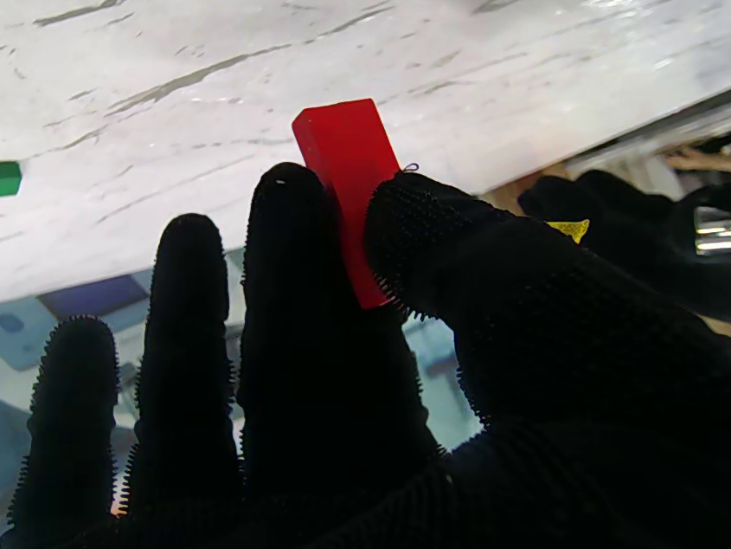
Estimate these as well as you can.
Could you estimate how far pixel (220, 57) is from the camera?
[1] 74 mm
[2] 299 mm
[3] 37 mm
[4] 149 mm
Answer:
4
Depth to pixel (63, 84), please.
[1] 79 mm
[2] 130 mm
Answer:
2
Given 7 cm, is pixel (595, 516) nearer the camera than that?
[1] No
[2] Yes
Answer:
2
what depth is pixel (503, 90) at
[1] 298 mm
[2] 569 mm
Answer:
1
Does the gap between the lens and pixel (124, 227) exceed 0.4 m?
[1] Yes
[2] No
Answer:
2
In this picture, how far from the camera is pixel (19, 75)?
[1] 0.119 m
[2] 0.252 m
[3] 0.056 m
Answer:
1
